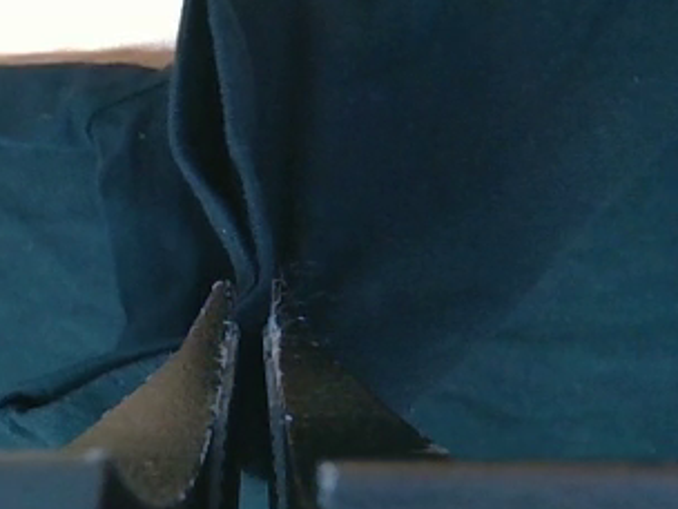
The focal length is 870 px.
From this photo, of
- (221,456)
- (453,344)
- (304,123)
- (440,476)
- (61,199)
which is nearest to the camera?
(440,476)

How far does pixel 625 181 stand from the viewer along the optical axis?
21.2 cm

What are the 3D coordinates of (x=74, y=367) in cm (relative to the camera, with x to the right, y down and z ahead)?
(-8.1, 3.4, 26.0)

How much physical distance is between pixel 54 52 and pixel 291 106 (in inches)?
3.04

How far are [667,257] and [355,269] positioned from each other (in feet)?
0.27

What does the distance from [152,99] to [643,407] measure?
15.5 cm

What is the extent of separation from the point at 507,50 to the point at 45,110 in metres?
0.12

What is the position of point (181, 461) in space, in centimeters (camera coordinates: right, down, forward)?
(-1.4, 1.9, 7.9)

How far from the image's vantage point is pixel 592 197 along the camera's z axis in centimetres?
21.2

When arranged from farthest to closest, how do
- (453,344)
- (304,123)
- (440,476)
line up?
(453,344), (304,123), (440,476)

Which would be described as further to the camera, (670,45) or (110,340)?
(110,340)

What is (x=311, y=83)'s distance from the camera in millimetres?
195

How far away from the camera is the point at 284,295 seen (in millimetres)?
141

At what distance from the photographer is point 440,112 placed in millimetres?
205

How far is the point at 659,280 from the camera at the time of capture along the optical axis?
229mm

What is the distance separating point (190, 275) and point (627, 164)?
0.11 metres

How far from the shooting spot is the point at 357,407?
9.5 centimetres

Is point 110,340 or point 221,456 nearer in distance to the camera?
point 221,456

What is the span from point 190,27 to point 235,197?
34 millimetres

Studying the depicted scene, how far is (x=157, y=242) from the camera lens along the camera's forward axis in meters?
0.23

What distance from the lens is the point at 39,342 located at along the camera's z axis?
0.27m

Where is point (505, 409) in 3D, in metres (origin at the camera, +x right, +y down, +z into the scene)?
(0.046, 0.043, 0.250)

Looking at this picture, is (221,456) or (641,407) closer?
(221,456)
